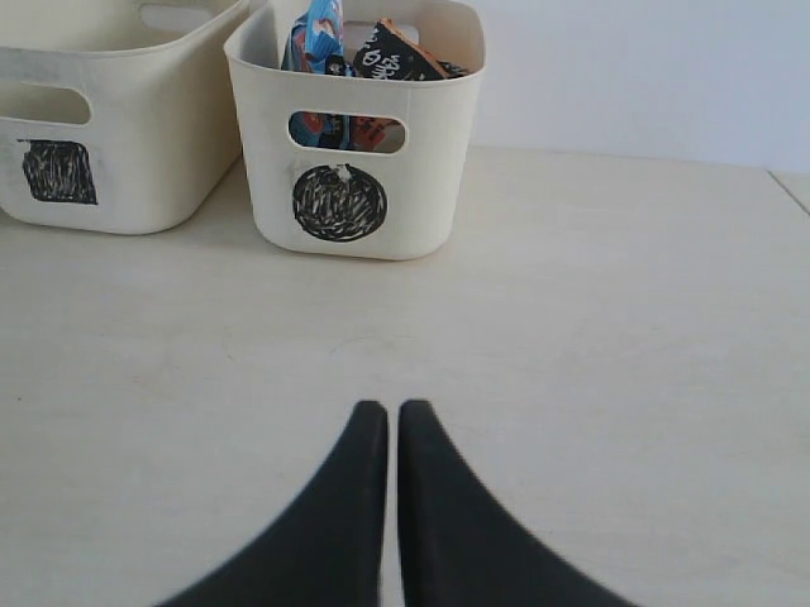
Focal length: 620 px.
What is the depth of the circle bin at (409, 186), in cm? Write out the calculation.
Actual size ≈ 15.6 cm
Edge pixels: (241, 130), (470, 130)
Size in the image = 470 − 241 = 229 px
Distance = focal length × actual size ÷ size in the image = 620 × 15.6 ÷ 229 = 42.2 cm
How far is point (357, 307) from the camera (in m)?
0.429
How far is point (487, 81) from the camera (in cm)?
62.0
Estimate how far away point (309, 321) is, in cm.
41.5
